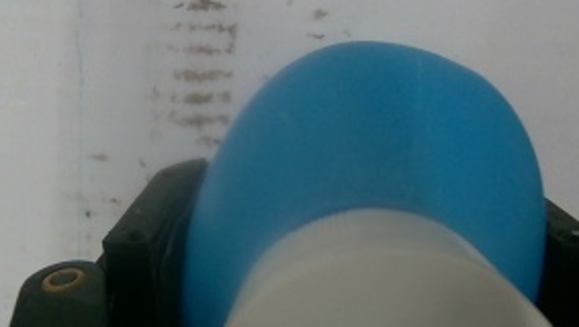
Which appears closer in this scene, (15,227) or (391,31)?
(391,31)

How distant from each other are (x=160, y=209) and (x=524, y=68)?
195mm

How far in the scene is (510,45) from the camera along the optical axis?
0.690 ft

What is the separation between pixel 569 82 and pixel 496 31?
0.044 m

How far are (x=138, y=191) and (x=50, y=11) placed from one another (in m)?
0.099

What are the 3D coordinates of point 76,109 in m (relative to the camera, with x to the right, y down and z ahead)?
(-0.109, -0.028, 0.225)

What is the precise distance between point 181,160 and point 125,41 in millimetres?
64

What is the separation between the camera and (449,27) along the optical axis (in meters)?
0.210

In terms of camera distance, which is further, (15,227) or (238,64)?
(15,227)

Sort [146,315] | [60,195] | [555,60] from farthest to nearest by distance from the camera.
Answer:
[60,195], [555,60], [146,315]

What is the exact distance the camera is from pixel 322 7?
211 millimetres

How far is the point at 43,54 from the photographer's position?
8.69 inches

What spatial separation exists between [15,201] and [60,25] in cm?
9.7

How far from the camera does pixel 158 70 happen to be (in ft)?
0.720

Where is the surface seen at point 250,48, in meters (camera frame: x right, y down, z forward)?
(-0.019, -0.056, 0.216)

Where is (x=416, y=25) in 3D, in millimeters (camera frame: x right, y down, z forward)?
(60, -65, 210)

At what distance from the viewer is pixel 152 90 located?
0.222m

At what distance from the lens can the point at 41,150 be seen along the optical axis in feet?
0.755

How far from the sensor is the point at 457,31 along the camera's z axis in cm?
21.0

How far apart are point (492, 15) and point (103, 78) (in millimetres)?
191

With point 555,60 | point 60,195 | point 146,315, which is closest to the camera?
point 146,315

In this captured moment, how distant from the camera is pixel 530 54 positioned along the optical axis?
0.211 metres
